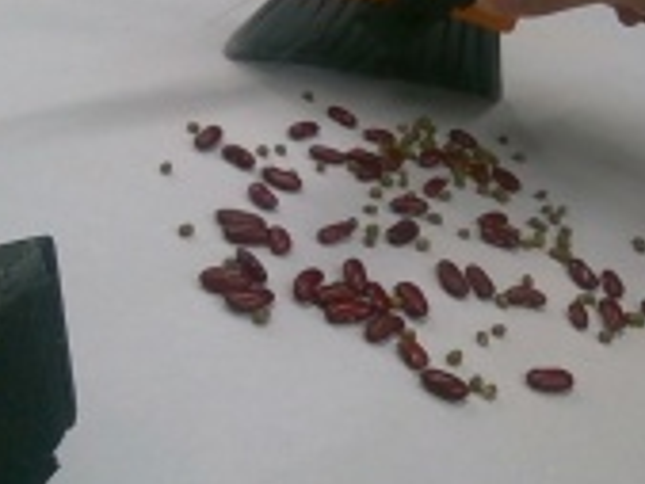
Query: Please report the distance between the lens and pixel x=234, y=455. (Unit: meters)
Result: 0.221 meters or so.
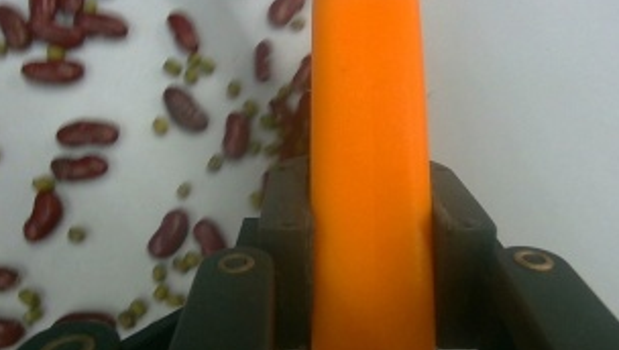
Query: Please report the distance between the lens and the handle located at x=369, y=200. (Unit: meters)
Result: 0.067 meters or so.
